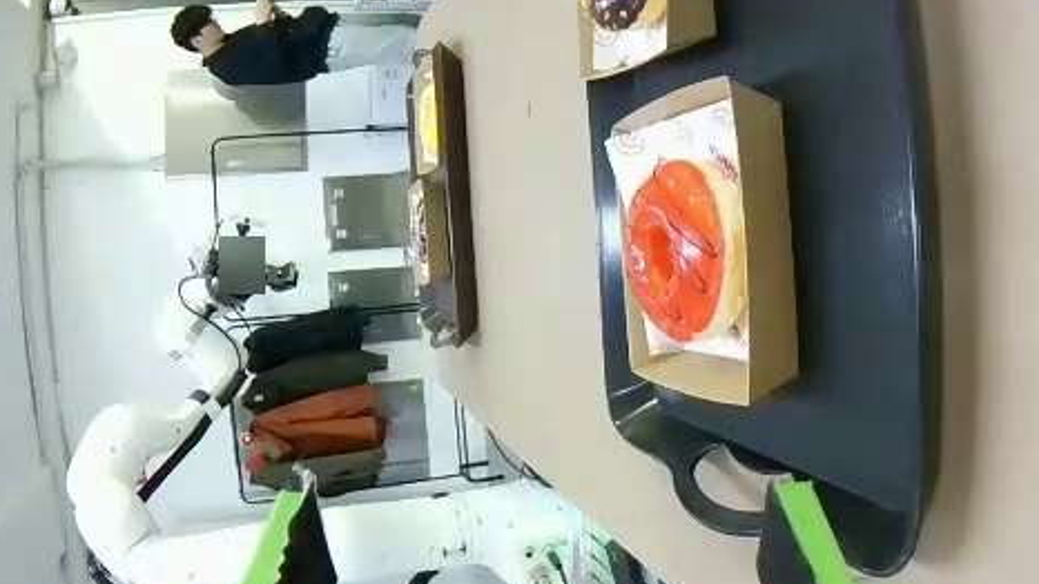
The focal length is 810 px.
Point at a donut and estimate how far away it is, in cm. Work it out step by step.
Position in the image: (685, 244)
Edge pixels: (681, 160), (687, 341)
Span in pixels = √((687 − 681)² + (341 − 160)²) = 181 px
Actual span ≈ 8.9 cm
Distance = focal length × actual span ÷ span in pixels = 810 × 8.9 ÷ 181 = 39.8 cm
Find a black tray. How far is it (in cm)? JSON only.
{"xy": [819, 32], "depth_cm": 32.1}
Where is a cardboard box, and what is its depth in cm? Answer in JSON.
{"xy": [694, 373], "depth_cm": 40.4}
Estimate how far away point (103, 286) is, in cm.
392.1
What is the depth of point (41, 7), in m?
3.55
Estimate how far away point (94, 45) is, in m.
3.81
